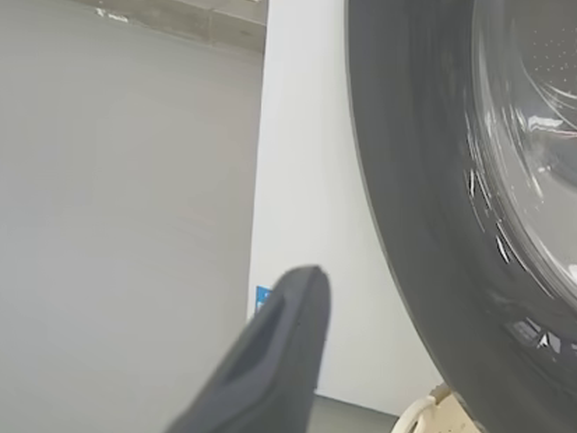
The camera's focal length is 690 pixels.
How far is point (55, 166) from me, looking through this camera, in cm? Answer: About 99.9 centimeters from the camera.
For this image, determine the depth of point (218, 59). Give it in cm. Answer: The camera is 126.4 centimeters from point (218, 59).
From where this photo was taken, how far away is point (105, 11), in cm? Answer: Point (105, 11) sits about 135.6 centimeters away.
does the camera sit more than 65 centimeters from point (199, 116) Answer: yes
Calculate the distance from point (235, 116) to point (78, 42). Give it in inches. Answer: Roughly 14.3 inches in a straight line.
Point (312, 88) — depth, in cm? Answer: Close to 50.6 centimeters.
